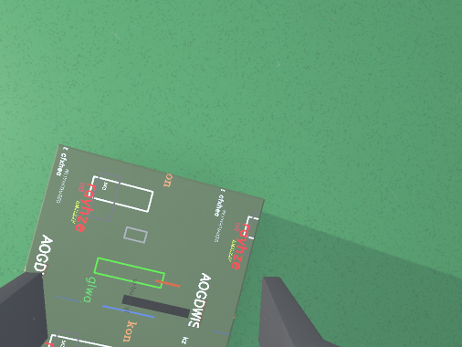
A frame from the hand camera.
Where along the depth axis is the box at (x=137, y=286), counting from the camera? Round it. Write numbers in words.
five inches
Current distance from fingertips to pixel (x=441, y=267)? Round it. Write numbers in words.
nine inches
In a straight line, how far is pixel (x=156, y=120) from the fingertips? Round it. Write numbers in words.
six inches
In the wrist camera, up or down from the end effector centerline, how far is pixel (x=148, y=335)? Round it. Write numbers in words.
down: one inch
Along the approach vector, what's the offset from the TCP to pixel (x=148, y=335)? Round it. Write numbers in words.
one inch
